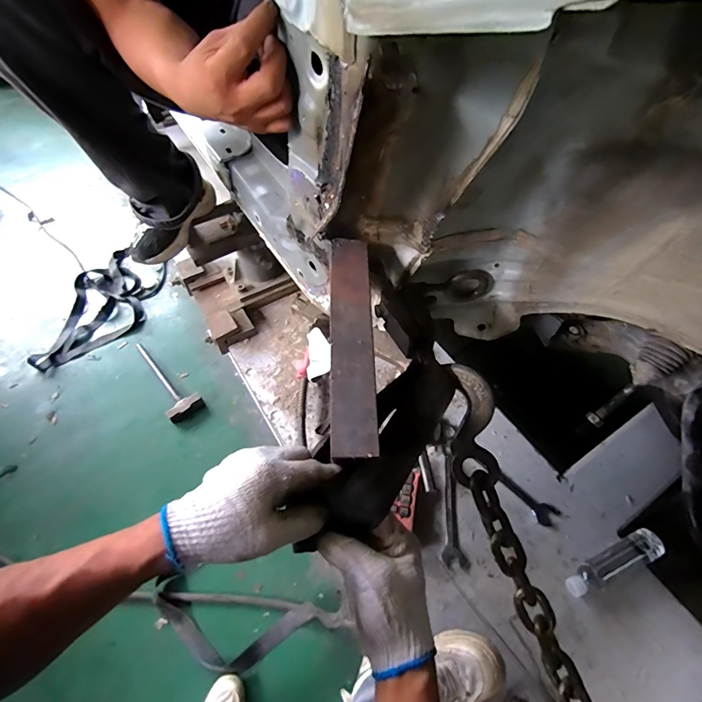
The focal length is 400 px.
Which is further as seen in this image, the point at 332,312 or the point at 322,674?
the point at 322,674

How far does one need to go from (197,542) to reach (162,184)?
72.4cm

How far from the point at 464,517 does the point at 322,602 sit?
61.6 centimetres

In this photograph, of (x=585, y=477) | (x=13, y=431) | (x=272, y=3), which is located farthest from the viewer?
(x=13, y=431)

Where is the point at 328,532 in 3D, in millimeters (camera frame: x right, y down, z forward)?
(-21, 166, 368)

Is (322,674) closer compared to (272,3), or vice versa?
(272,3)

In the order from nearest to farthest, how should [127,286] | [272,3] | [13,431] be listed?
1. [272,3]
2. [13,431]
3. [127,286]

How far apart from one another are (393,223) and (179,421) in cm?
136.5

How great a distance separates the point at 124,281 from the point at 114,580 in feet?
6.677

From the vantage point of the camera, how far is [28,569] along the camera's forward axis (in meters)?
0.319

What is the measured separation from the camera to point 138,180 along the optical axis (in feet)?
2.476

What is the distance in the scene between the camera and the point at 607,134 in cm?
38.9

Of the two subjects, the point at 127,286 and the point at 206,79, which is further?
the point at 127,286

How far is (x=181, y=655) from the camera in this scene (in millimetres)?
1131

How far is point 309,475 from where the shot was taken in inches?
14.18

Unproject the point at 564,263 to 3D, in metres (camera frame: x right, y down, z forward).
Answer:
(0.301, -0.123, 0.566)

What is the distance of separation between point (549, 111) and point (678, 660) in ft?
3.100

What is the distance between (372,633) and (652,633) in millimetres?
749

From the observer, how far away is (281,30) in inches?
15.00

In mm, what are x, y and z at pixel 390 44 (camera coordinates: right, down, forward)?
(29, -224, 292)

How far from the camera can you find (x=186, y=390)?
167.1 cm

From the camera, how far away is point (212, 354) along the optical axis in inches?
68.86

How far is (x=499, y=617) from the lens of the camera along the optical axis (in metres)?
0.744
